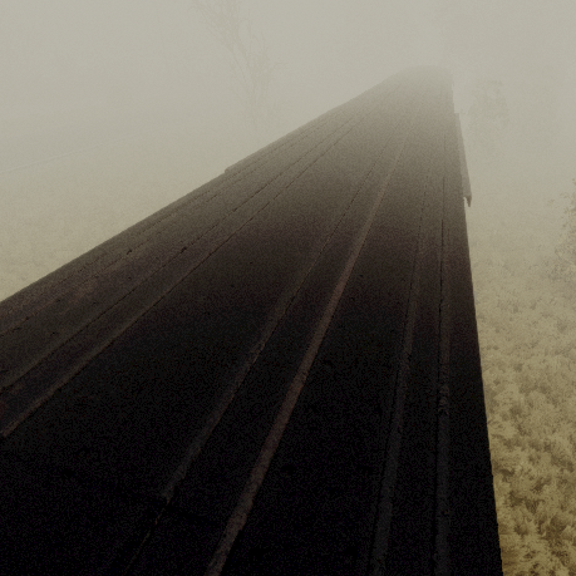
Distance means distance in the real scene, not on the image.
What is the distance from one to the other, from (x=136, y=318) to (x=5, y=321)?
1.02 meters

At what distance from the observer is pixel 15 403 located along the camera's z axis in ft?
7.17

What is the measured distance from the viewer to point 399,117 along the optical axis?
8.95 meters

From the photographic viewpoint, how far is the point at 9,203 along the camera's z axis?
786 inches

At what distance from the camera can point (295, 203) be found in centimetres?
426

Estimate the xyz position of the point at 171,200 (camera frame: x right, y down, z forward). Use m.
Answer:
(-5.40, -4.22, 19.27)

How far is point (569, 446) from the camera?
762cm

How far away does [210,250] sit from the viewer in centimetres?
338

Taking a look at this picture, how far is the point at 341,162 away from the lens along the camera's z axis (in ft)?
18.4

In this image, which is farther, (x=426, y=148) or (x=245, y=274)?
(x=426, y=148)

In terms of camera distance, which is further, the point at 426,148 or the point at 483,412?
the point at 426,148

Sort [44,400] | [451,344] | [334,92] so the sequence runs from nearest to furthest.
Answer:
[44,400], [451,344], [334,92]

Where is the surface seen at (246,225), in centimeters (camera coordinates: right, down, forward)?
(-38, -61, 385)

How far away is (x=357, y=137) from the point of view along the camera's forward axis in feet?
23.1

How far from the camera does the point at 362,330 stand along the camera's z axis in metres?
2.62

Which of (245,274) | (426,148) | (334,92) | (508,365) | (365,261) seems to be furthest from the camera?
(334,92)

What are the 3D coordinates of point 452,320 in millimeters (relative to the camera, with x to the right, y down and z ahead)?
(1207, 233, 2858)

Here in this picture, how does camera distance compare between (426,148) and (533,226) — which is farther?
(533,226)

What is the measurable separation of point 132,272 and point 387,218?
2.46 metres
